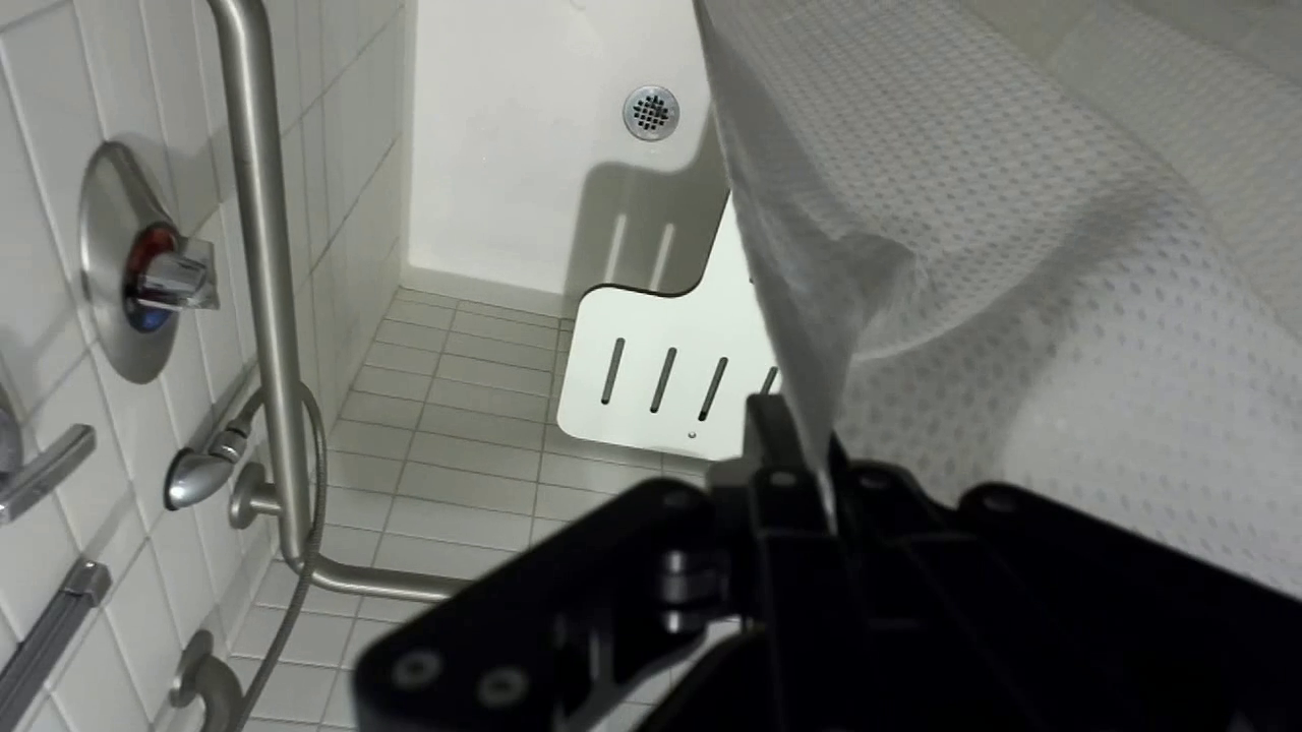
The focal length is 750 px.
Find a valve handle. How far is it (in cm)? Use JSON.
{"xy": [164, 280], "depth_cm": 58.9}
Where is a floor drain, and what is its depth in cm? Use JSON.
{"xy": [651, 113], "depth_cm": 152.6}
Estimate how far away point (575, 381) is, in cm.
133.3
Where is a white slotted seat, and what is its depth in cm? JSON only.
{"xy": [651, 377], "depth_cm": 131.7}
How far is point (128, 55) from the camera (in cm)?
54.8
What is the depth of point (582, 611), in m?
0.095
